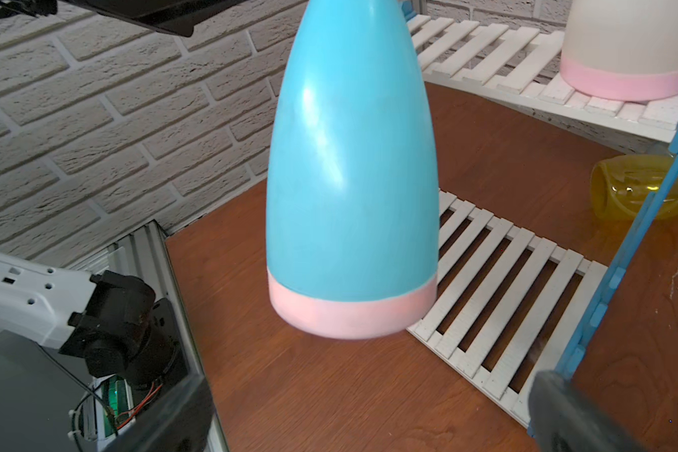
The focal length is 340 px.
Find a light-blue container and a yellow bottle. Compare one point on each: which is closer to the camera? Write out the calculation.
Light-blue container: at (352, 183), depth ≈ 12.2 cm
Yellow bottle: at (626, 177), depth ≈ 46.2 cm
Compare the depths: 12.2 < 46.2
Closer: light-blue container
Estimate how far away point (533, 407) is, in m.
0.096
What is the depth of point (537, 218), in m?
0.526
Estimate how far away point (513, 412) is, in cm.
35.0
